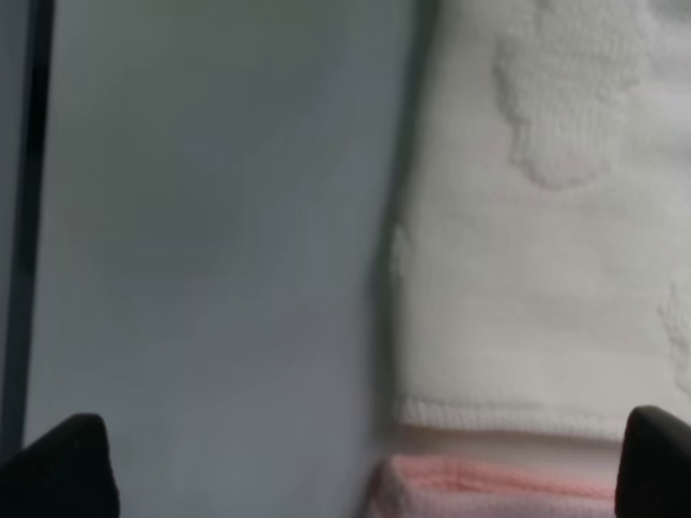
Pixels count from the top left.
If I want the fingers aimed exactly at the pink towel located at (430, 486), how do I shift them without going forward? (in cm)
right: 1.6 centimeters and down: 2.8 centimeters
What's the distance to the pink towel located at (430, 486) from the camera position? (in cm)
approx. 14.6 centimeters
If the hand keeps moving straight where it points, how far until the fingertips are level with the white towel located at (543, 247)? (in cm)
approx. 3.3 centimeters
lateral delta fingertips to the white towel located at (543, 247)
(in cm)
right: 4.1 centimeters
